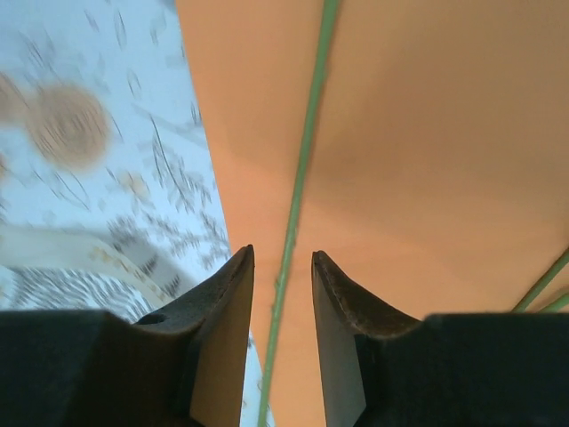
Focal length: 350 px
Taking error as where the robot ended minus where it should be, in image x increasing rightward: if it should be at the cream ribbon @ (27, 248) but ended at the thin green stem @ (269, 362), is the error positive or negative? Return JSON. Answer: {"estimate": "positive"}
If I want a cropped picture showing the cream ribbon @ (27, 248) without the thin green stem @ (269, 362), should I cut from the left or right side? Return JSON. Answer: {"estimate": "right"}
